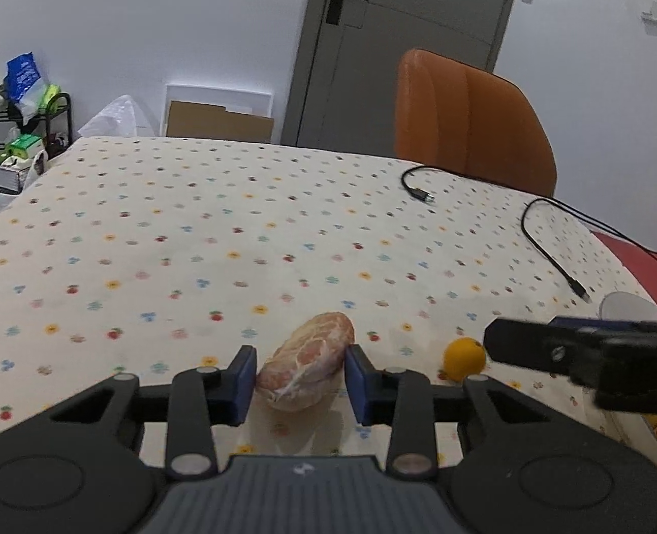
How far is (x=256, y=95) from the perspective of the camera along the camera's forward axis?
1.431 m

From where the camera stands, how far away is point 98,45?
1165 mm

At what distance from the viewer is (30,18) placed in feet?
3.222

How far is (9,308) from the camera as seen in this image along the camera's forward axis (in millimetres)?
156

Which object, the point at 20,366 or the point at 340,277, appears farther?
the point at 340,277

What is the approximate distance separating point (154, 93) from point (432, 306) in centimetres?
156.5

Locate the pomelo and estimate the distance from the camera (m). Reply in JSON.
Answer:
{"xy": [306, 365], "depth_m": 0.136}

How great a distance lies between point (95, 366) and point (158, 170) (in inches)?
8.62

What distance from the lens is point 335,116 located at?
1541 millimetres

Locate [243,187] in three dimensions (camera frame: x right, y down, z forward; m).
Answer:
(-0.075, -0.070, 0.322)

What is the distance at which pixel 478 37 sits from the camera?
1.375 m

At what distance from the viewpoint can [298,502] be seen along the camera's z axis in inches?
1.99

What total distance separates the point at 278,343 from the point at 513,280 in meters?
0.217

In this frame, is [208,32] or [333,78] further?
[333,78]

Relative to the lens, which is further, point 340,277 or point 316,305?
point 340,277

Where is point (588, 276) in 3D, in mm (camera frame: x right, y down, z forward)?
(294, 11, 353)

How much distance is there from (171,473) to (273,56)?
160.0 cm

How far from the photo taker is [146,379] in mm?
155
